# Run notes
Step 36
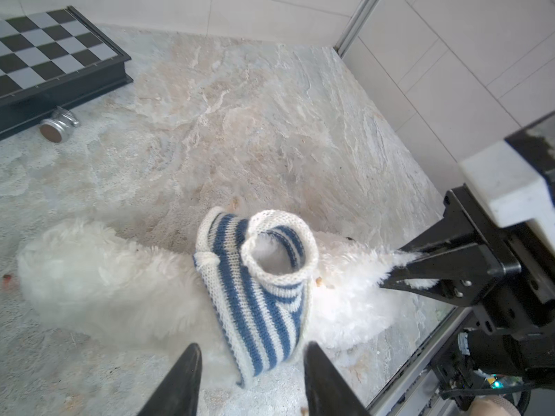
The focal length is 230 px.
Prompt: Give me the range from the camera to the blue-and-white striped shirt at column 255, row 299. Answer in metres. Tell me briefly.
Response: It's about 0.143 m away.

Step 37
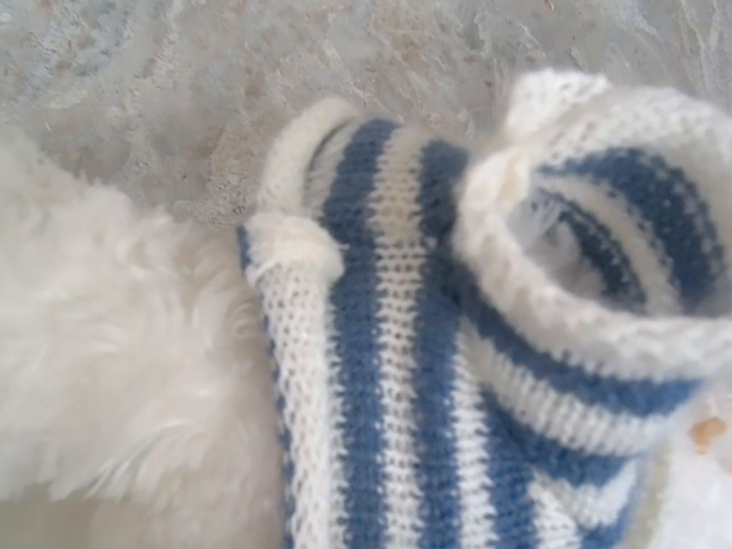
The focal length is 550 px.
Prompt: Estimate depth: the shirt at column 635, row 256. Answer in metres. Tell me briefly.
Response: Close to 0.091 m.

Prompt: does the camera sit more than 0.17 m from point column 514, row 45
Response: yes

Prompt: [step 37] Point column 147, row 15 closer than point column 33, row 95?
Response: no

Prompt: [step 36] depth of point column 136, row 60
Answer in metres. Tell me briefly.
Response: It's roughly 0.408 m from the lens.

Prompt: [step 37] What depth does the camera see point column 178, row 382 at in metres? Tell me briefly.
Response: It's roughly 0.082 m from the lens.

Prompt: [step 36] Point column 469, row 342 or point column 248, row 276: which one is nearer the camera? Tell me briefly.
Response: Point column 248, row 276 is the nearer one.

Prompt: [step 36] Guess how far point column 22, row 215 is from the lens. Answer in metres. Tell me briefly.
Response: It's about 0.231 m away.

